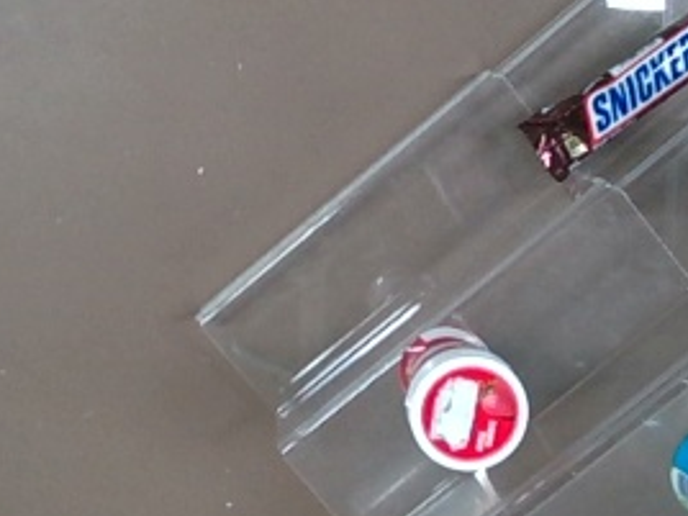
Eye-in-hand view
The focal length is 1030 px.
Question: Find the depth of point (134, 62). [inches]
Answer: 23.1 inches

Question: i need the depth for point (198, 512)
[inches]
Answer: 24.3 inches

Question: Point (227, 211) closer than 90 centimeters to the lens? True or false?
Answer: true

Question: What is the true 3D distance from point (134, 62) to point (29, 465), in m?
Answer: 0.252 meters

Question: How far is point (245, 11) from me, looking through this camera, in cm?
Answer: 58.4 centimeters

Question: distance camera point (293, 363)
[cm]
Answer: 60.4 centimeters

